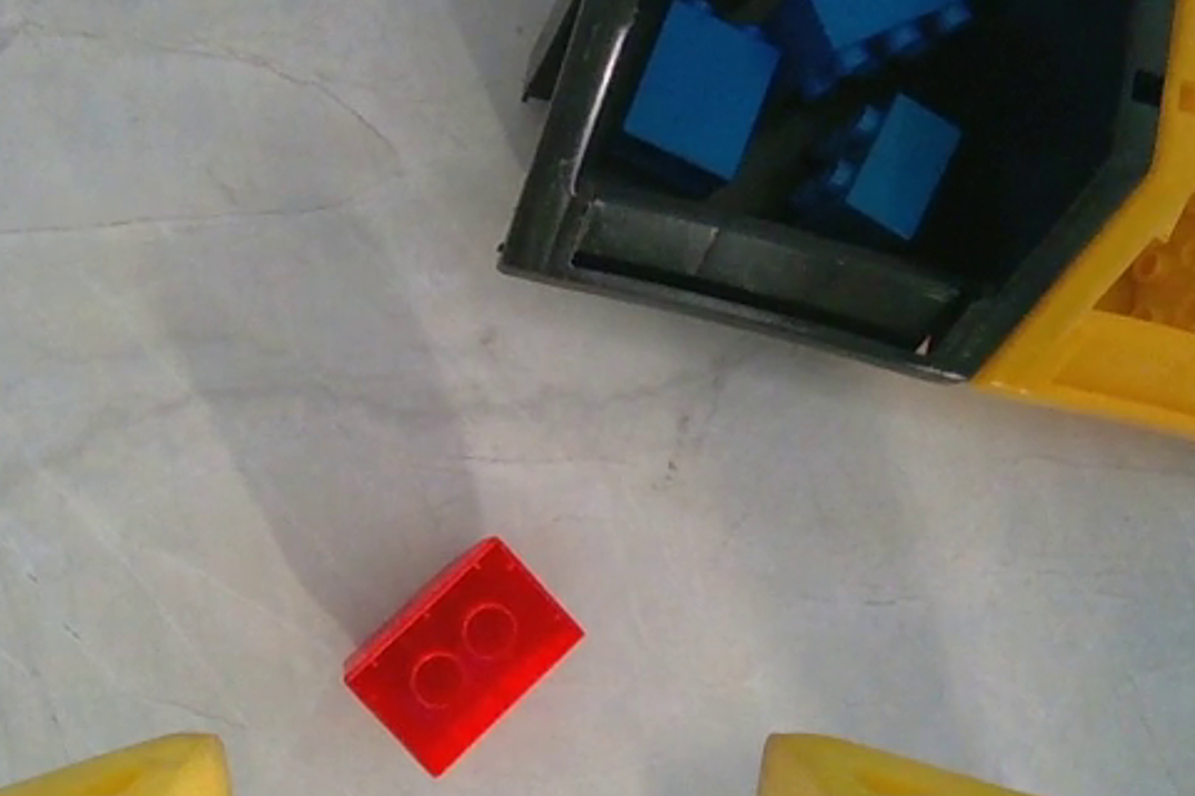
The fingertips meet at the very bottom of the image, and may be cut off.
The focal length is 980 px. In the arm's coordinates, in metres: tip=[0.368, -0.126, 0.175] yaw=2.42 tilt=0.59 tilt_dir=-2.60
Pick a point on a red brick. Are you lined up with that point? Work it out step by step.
Red brick: pixel (465, 652)
Going straight down, the gripper lands at: (373, 629)
Error right in the picture ~ 0.020 m
Error up in the picture ~ -0.005 m
Picture right, in the arm's axes = (cos(yaw), sin(yaw)) = (cos(2.42), sin(2.42)) = (-0.751, 0.661)
Picture up, in the arm's axes = (-sin(yaw), cos(yaw)) = (-0.661, -0.751)
Move = error right * picture right + error up * picture up = 0.020 * (-0.751, 0.661) + (-0.005) * (-0.661, -0.751) = (-0.012, 0.017) m
Target = tip + move = (0.368, -0.126) + (-0.012, 0.017) = (0.356, -0.109) m
Distance to move = sqrt((-0.012)**2 + 0.017**2) = 0.021 m
Lined up (within 0.02 m)? 0.021 >= 0.02, so no
